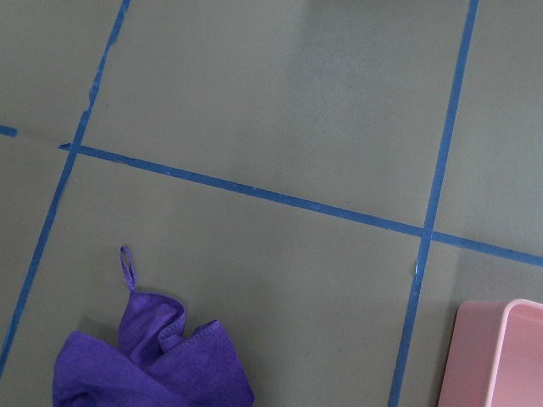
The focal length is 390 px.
Tell me the distance from the viewpoint to the surface at <142, 317>.
(A) 40.4 centimetres (B) 231.1 centimetres (C) 72.2 centimetres (D) 129.2 centimetres

(A)

What distance is the surface at <123, 354> from the camera at?
(A) 38.0 centimetres (B) 92.5 centimetres (C) 59.2 centimetres (D) 24.3 centimetres

(A)

i need the depth for the surface at <64, 173>
(A) 188.5 centimetres (B) 91.1 centimetres (C) 390.0 centimetres (D) 44.0 centimetres

(D)

Could you tell me how far apart the surface at <205, 87> and the surface at <397, 262> really are?
(A) 19.2 centimetres (B) 28.8 centimetres

(B)

